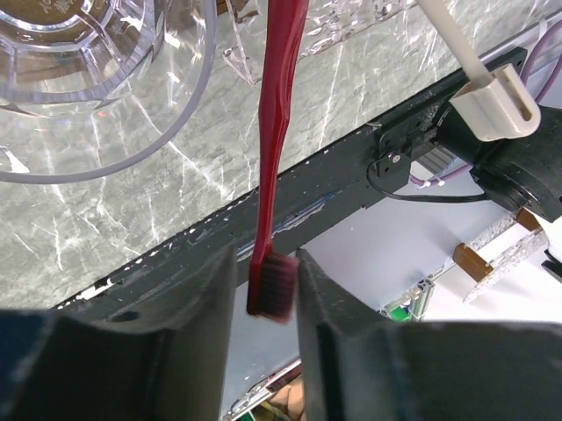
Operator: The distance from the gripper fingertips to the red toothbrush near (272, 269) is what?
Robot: 21 millimeters.
